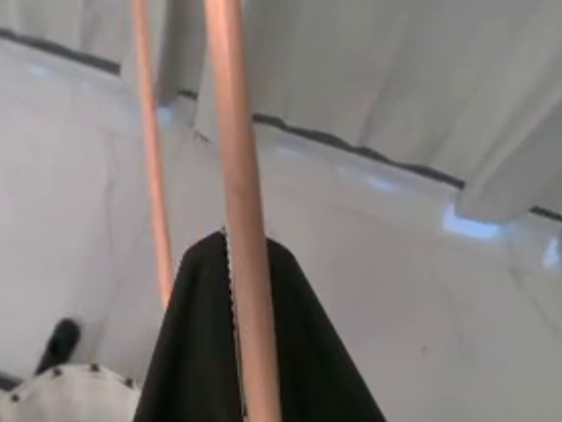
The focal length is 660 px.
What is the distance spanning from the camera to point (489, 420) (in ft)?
3.715

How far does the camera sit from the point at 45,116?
1.205 m

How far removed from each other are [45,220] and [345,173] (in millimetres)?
561

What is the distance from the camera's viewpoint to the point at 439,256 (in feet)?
4.079

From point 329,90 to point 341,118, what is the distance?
0.247 ft

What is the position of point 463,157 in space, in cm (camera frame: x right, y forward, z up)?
(31.5, 123.3, 9.1)

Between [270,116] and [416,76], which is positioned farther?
[270,116]

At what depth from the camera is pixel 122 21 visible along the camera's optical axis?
3.867ft

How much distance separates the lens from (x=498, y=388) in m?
1.161

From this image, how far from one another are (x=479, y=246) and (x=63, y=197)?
2.506 feet

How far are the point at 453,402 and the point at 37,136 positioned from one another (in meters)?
0.875

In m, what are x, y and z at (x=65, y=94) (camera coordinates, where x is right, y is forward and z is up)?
(-0.413, 1.233, 0.224)

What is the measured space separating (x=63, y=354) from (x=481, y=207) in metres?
0.781

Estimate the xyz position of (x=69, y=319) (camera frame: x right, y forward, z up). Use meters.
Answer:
(-0.342, 1.017, -0.175)

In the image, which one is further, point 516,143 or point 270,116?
point 270,116

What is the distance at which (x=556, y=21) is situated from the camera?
94.3 centimetres

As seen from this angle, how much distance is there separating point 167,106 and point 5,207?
0.362 metres

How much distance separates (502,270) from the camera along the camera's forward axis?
1.257m

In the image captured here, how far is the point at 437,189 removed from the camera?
129.8 cm

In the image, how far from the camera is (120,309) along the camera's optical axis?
1081 millimetres
